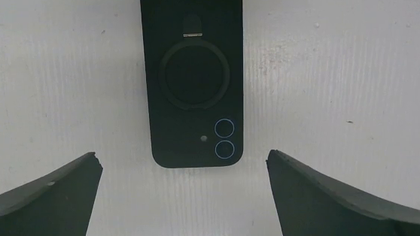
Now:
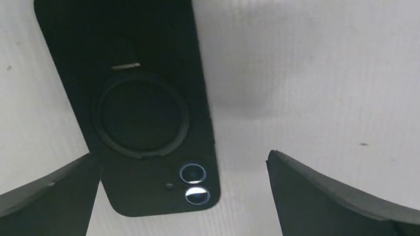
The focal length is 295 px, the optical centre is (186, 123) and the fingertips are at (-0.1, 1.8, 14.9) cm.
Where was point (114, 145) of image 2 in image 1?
[170, 96]
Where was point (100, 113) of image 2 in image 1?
[166, 67]
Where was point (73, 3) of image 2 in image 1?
out of view
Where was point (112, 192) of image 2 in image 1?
[156, 139]
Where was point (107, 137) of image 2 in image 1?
[166, 88]
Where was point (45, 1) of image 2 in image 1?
out of view
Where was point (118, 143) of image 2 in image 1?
[173, 94]
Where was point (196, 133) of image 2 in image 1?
[232, 92]
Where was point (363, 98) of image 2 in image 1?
[349, 83]
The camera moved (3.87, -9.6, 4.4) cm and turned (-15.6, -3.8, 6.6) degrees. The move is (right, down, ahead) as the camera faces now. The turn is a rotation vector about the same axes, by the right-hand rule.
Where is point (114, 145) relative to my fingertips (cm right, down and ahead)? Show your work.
Match in image 1: (170, 96)
Lens distortion: small
With the camera's turn undone = (170, 96) rotated by (15.6, 3.8, -6.6) degrees = (181, 12)
Parallax in y = 12 - 145 = -133 px
Pixels from centre = 12 - 123 = -111 px
Depth = (focal length * move down - pixels from centre * move ahead) / parallax = (295 * (-9.6) - (-111) * 4.4) / (-133) = (-2832 - (-488.4)) / (-133) = -2343.6 / (-133) = 17.6 cm
Right of the camera = (x - centre x) * depth / focal length = (114 - 186) * 17.6 / 295 = -4.3 cm
Down from the camera = (y - centre y) * depth / focal length = (145 - 123) * 17.6 / 295 = 1.3 cm
Offset = (right, down, depth) - fingertips = (-4.3, 1.3, 17.6) - (-0.1, 1.8, 14.9) = (-4.2, -0.5, 2.7) cm
Between the fingers? no
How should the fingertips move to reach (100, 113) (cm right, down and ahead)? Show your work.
Match in image 1: (166, 67)
Lens distortion: small
With the camera's turn undone = (166, 67) rotated by (15.6, 3.8, -6.6) degrees = (173, -21)
Parallax in y = -21 - 113 = -134 px
Pixels from centre = -21 - 123 = -144 px
Depth = (focal length * move down - pixels from centre * move ahead) / parallax = (295 * (-9.6) - (-144) * 4.4) / (-134) = (-2832 - (-633.6)) / (-134) = -2198.4 / (-134) = 16.4 cm
Right of the camera = (x - centre x) * depth / focal length = (100 - 186) * 16.4 / 295 = -4.8 cm
Down from the camera = (y - centre y) * depth / focal length = (113 - 123) * 16.4 / 295 = -0.6 cm
Offset = (right, down, depth) - fingertips = (-4.8, -0.6, 16.4) - (-0.1, 1.8, 14.9) = (-4.7, -2.4, 1.5) cm
Between the fingers? no
